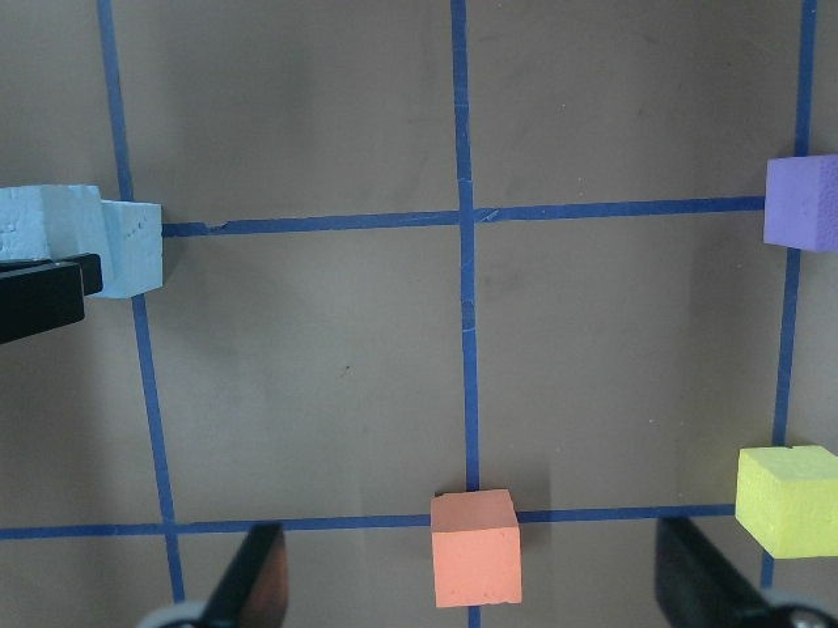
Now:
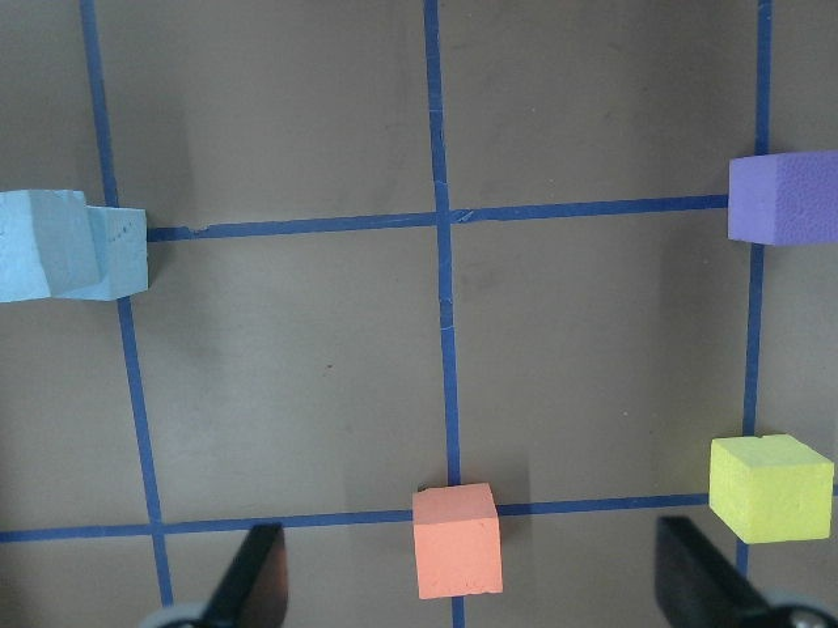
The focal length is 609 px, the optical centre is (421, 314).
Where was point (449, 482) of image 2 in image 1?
[468, 487]
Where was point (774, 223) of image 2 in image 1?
[815, 227]
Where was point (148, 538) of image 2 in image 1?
[161, 538]
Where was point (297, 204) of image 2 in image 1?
[317, 201]
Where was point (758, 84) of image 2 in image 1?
[800, 81]
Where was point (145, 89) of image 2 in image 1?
[162, 80]
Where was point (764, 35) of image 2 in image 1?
[807, 30]
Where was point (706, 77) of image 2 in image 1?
[745, 73]
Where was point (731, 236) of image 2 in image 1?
[766, 239]
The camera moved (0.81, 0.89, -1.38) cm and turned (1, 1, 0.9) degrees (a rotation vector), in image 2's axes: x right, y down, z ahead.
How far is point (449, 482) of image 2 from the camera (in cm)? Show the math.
Match in image 1: (468, 487)
Lens distortion: small
With the camera's turn undone = (468, 487) rotated by (-1, -1, -0.9) degrees = (460, 498)
Shift in y = 498 - 482 = 16 px
Pixels from centre = 498 - 314 = 184 px
Depth = (focal length × move down - pixels from centre × move ahead) / shift = (609 × 0.89 - 184 × (-1.38)) / 16 = (542.01 - (-253.92)) / 16 = 795.93 / 16 = 49.7 cm
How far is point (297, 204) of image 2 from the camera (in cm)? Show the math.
Match in image 1: (317, 201)
Lens distortion: small
With the camera's turn undone = (317, 201) rotated by (-1, -1, -0.9) degrees = (305, 213)
Shift in y = 213 - 204 = 9 px, too small to triangulate
Estimated depth ≈ 45.1 cm
